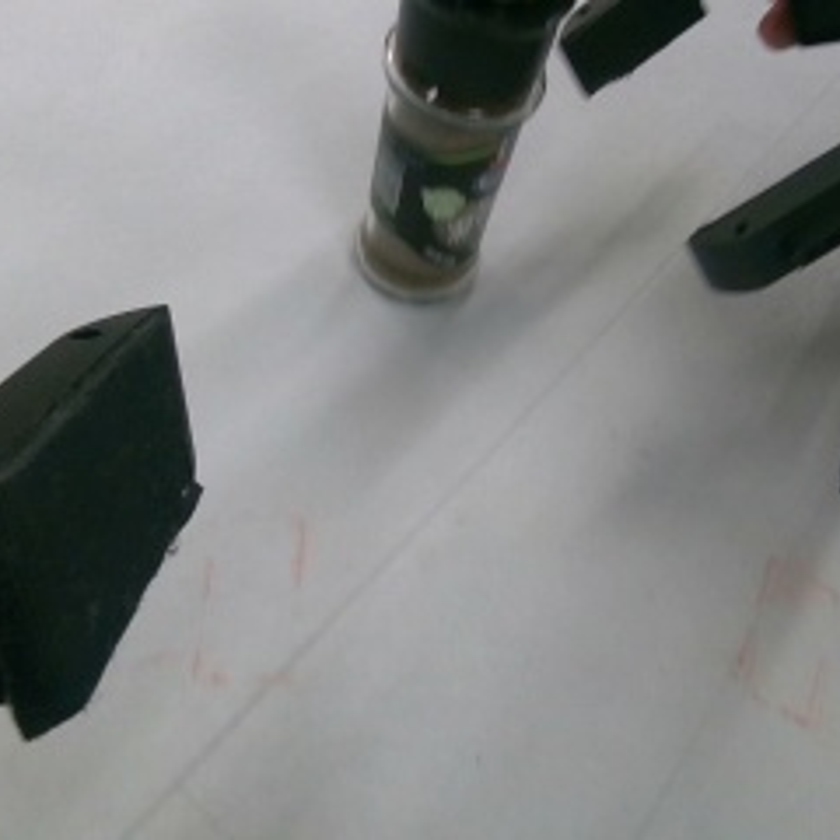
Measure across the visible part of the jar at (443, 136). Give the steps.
True size ≈ 3.5 cm
Edges: (383, 117), (509, 157)
Size in pixels = sqrt((509 - 383)^2 + (157 - 117)^2) = 132 px
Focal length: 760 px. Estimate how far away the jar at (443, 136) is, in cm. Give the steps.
Distance from the camera = focal length * true size / size in pixels = 760 * 3.5 / 132 = 20.2 cm
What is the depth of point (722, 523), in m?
0.233
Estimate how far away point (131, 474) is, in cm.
8.5
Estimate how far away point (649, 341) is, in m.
0.263
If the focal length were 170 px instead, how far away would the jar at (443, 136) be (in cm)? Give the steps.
Distance from the camera = focal length * true size / size in pixels = 170 * 3.5 / 132 = 4.5 cm
